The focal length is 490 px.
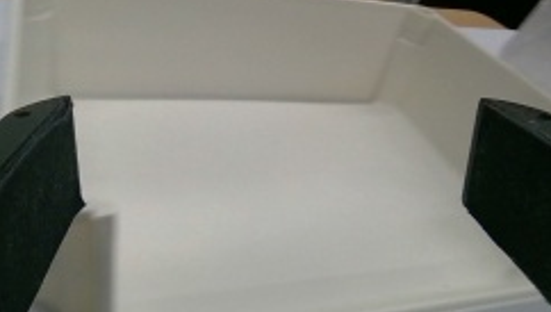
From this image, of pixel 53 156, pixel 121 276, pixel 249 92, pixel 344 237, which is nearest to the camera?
pixel 53 156

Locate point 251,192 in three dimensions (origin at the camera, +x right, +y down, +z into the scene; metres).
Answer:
(-0.014, 0.021, 0.287)

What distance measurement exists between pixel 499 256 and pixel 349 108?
148 mm

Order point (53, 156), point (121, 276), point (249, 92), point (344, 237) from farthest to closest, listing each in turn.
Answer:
point (249, 92)
point (344, 237)
point (121, 276)
point (53, 156)

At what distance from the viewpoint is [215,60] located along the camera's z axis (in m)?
0.334

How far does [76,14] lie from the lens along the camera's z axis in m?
0.280

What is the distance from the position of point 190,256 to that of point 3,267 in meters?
0.170

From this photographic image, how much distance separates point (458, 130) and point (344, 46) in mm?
99

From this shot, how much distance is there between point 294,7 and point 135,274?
209 mm

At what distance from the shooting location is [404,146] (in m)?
0.369

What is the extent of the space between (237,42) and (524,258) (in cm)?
26.9

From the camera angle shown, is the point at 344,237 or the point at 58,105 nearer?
the point at 58,105

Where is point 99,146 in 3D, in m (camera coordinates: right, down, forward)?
(-0.101, -0.005, 0.274)

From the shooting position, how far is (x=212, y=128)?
12.77 inches

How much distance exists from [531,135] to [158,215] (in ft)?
0.637

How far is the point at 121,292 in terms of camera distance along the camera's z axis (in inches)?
8.20

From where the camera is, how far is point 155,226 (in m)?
0.243

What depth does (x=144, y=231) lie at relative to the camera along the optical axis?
0.784ft

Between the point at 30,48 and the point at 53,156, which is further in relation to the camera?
the point at 30,48

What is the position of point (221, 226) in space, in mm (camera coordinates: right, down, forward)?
(-28, 36, 259)

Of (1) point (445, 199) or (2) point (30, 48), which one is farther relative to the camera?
(1) point (445, 199)

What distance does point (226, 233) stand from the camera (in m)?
0.256

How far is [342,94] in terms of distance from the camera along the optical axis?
0.395m
